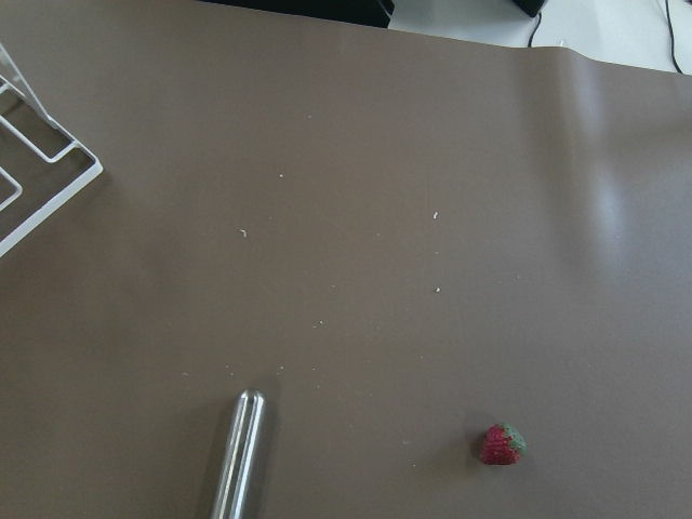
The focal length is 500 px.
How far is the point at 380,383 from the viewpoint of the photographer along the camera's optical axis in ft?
1.367

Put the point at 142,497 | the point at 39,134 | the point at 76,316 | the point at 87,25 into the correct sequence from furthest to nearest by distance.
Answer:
the point at 87,25, the point at 39,134, the point at 76,316, the point at 142,497

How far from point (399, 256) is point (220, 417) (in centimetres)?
20.2

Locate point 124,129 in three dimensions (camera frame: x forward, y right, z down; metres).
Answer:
(0.435, -0.192, -0.115)

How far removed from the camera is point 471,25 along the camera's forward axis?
26.44 inches

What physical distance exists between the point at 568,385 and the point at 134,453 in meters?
0.363

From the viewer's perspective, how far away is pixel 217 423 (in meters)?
0.385

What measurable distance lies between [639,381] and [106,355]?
1.513 ft

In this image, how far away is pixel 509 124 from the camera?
1.684 feet

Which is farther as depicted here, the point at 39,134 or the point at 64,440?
the point at 39,134

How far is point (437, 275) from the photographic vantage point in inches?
17.85

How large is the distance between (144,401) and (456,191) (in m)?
0.326

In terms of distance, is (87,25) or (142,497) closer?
(142,497)

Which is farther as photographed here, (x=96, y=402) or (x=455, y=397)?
(x=455, y=397)

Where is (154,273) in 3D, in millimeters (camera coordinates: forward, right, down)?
(407, -156, 9)

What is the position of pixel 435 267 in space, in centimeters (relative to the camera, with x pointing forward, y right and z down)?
(45.5, 8.0, 0.5)

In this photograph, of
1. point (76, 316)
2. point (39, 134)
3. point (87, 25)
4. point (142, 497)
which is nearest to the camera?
point (142, 497)

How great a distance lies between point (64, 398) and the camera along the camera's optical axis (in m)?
0.369

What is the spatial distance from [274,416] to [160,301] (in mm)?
129

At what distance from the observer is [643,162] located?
1.750 ft

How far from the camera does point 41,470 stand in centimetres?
35.4

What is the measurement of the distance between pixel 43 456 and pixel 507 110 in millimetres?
508

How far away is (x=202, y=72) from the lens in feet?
1.522
